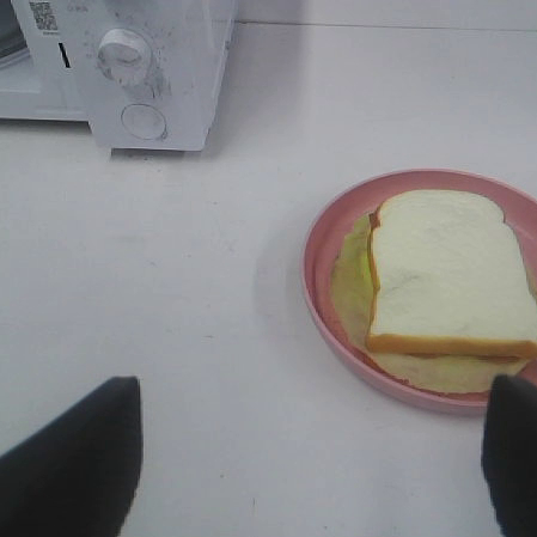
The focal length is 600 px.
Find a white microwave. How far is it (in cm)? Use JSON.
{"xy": [133, 68], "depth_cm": 43.8}
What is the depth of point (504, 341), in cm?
36.7
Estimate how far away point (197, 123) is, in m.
0.497
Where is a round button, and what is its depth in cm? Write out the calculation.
Pixel: (144, 120)
Endpoints: (122, 121), (165, 121)
Apparent span = 165 - 122 = 43 px
True span ≈ 3.5 cm
Distance = focal length · true span / apparent span = 600 · 3.5 / 43 = 48.8 cm
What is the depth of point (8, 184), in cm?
51.1
